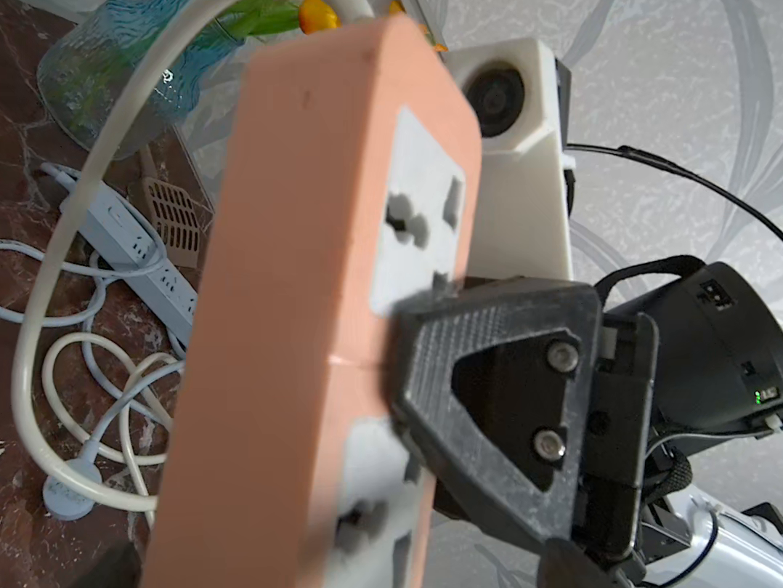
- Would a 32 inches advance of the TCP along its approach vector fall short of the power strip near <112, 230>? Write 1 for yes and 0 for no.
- 0
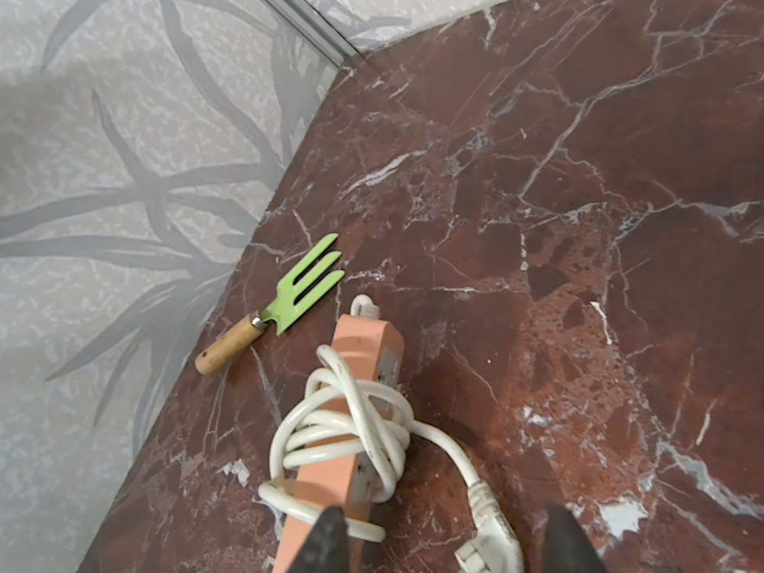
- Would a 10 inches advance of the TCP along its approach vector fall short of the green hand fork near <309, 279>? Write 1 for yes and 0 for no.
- 1
